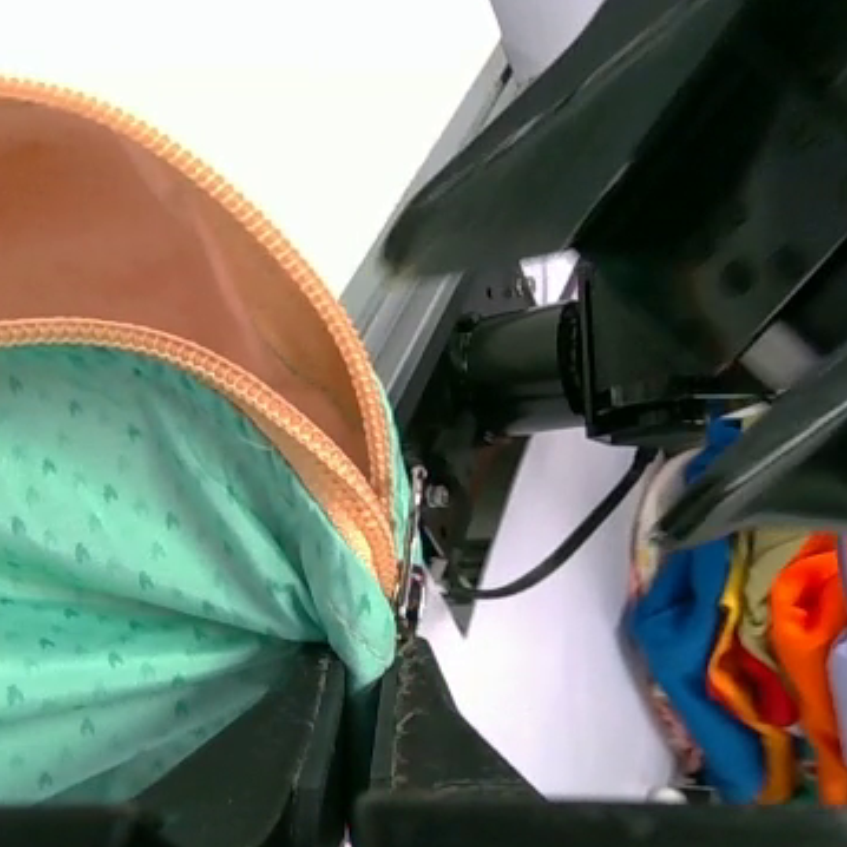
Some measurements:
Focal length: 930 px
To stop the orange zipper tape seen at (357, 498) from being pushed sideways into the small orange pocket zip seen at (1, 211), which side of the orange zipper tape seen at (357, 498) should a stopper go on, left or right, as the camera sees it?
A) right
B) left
B) left
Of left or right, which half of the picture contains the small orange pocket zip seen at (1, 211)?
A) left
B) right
A) left
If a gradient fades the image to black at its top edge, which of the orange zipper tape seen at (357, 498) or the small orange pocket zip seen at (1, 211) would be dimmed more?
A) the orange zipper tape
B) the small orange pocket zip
B) the small orange pocket zip
